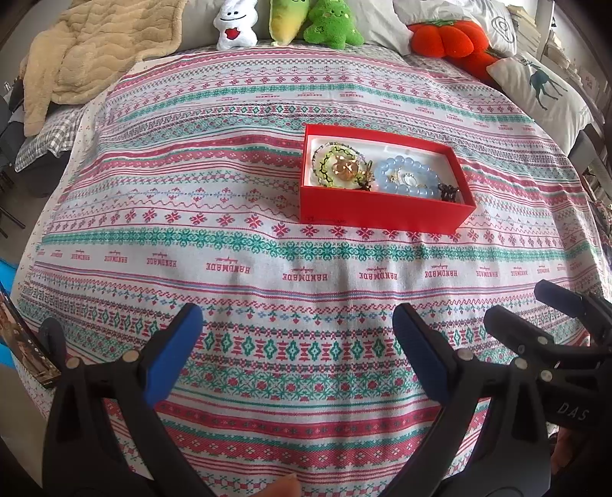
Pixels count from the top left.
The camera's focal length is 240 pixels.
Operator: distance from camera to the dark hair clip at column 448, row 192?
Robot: 7.7in
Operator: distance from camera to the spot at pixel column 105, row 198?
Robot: 9.2in
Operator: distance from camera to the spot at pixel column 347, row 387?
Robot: 6.2in
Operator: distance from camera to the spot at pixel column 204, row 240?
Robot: 8.1in
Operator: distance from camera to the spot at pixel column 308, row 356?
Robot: 6.8in
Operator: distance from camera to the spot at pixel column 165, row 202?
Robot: 8.8in
